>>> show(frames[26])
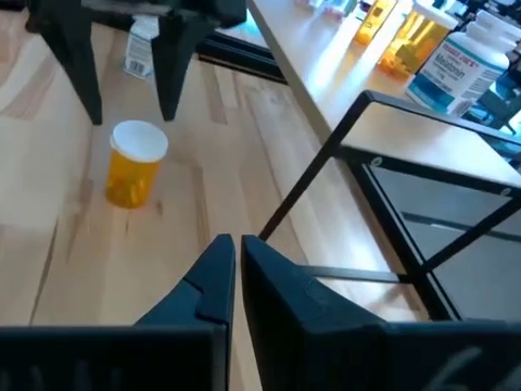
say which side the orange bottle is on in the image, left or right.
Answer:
left
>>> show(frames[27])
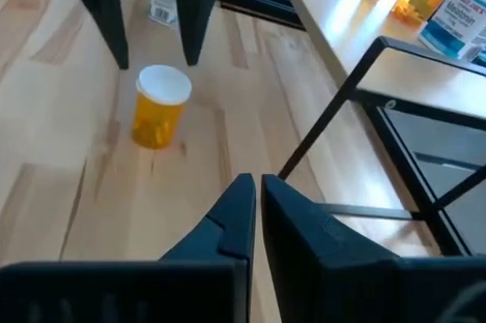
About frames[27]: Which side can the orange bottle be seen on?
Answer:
left
